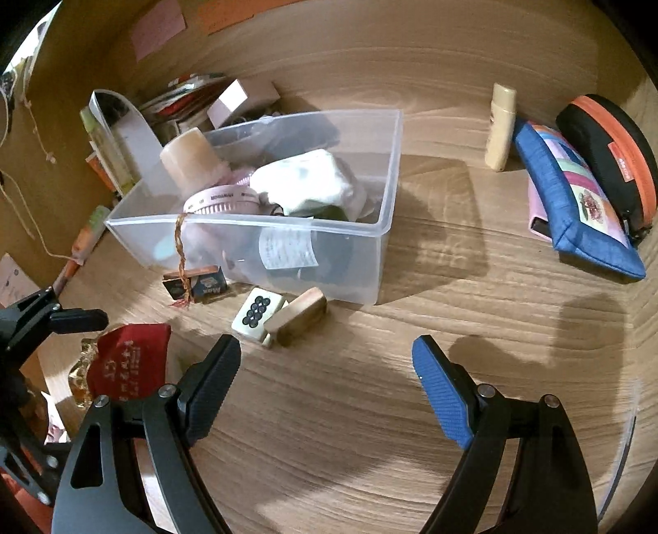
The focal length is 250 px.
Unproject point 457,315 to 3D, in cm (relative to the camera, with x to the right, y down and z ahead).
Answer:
(8.5, 2.7, 14.7)

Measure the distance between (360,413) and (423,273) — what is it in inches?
4.04

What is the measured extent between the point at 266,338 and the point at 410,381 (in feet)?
0.294

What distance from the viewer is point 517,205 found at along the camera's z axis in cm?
19.1

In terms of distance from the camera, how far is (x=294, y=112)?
0.305 meters

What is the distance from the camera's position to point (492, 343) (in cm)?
13.0

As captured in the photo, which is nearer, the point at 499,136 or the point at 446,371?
the point at 446,371

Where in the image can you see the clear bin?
(372, 263)

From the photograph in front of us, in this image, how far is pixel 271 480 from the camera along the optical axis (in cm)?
10.6

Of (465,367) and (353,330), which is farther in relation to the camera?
(353,330)

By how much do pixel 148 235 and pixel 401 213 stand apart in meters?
0.217

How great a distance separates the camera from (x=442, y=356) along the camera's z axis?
0.090 metres

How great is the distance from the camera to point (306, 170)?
159mm

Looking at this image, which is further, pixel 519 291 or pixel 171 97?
pixel 171 97

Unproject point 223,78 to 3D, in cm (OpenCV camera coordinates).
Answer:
(-14.6, -27.9, 26.1)

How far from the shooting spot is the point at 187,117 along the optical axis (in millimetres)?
246

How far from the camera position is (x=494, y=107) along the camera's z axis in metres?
0.175

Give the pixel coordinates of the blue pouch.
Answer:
(576, 206)

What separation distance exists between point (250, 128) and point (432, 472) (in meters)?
0.329
